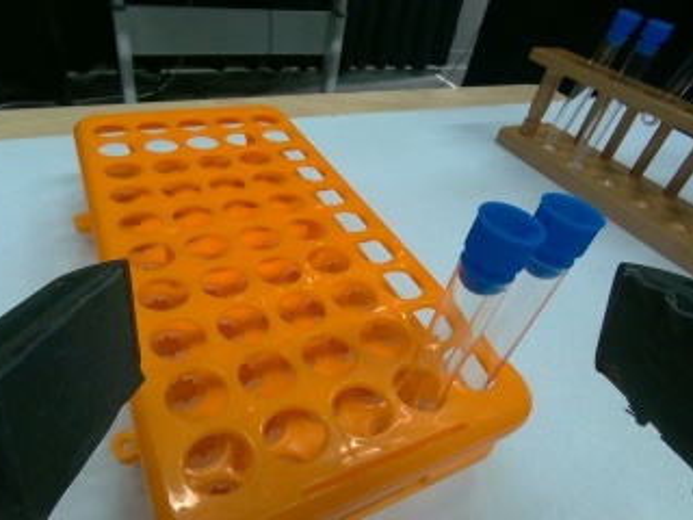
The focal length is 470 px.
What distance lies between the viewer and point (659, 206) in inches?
14.46

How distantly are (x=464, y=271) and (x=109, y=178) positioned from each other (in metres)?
0.176

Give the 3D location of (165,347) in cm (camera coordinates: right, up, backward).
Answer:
(-6.1, -2.9, -15.4)

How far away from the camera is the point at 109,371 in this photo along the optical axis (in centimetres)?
7.6

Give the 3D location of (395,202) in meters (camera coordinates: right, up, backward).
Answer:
(0.034, 0.041, -0.336)

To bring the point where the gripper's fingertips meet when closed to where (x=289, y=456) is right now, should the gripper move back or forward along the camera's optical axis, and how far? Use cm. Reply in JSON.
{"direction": "forward", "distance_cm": 1.9}

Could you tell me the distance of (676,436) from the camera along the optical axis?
0.244ft

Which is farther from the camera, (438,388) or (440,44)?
(440,44)

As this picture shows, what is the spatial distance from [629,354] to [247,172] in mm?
197

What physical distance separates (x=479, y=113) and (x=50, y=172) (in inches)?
15.81

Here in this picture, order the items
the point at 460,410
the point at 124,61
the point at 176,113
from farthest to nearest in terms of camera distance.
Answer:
the point at 124,61
the point at 176,113
the point at 460,410

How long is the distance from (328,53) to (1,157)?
1654 mm

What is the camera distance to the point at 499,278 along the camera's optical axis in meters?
0.117

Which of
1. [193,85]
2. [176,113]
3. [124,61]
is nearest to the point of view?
[176,113]

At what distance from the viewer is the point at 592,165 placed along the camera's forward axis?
0.407 metres

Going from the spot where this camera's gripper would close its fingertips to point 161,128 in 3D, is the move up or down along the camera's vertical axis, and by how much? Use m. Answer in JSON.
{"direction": "up", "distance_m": 0.085}

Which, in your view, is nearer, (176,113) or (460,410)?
(460,410)

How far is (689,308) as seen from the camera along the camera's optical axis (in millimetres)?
73

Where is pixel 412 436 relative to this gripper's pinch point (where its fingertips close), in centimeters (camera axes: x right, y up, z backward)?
(1.6, -4.5, -2.7)

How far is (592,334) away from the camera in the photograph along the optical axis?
26.5cm

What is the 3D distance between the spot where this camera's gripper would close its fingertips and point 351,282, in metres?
0.077

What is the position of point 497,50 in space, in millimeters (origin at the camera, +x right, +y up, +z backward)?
(455, 634, -1445)

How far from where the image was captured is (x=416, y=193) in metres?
0.350

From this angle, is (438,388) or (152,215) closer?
(438,388)

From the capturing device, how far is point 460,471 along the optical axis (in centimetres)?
18.3

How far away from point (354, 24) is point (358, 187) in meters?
2.188

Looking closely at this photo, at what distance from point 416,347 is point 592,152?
0.347 m
